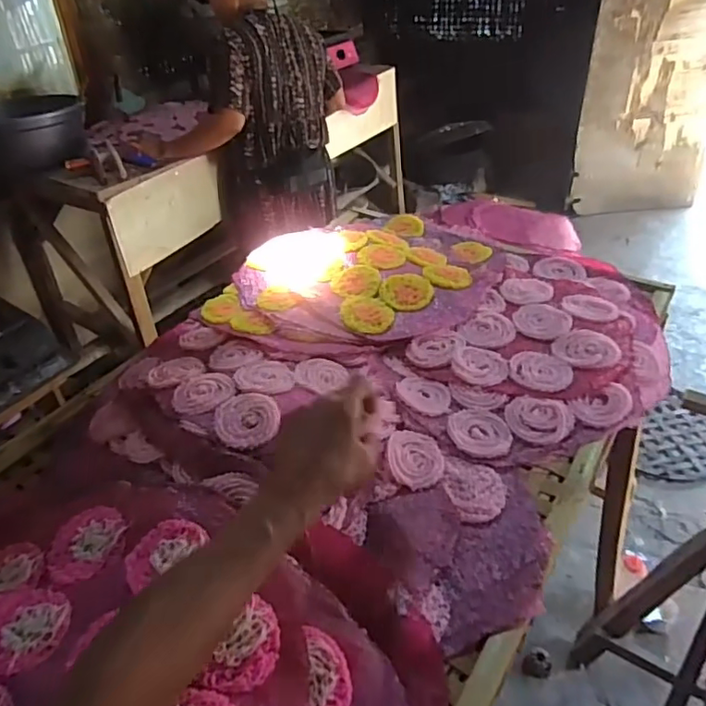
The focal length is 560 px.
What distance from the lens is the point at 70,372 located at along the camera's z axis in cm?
174.2

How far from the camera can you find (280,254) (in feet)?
3.255

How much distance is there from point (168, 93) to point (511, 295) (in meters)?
2.092

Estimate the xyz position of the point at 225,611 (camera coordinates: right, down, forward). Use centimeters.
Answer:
(-9.1, 18.0, 41.3)

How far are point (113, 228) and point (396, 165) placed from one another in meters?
1.570

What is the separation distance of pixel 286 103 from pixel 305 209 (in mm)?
352

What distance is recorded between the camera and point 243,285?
943 mm

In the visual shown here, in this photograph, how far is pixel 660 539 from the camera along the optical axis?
167.5 cm

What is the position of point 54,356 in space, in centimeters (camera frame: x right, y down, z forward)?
(-91.5, 0.7, 165.5)

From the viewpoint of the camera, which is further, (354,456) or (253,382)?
(253,382)

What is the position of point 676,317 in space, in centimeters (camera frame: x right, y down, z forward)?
(123.7, -15.1, 226.2)

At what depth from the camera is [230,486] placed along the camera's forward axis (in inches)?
23.20

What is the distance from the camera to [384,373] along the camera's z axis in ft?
2.525

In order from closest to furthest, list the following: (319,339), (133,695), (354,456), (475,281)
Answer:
(133,695) < (354,456) < (319,339) < (475,281)

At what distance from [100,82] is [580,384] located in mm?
2158

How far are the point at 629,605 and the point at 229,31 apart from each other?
66.29 inches

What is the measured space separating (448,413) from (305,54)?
135.5 cm

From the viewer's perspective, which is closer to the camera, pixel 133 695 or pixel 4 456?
pixel 133 695

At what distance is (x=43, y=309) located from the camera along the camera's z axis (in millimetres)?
2116

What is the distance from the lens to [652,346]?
0.806 meters

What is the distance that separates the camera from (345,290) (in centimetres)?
89.3

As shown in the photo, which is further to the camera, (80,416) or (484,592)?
(80,416)

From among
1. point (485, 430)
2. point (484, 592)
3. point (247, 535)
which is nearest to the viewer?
point (247, 535)
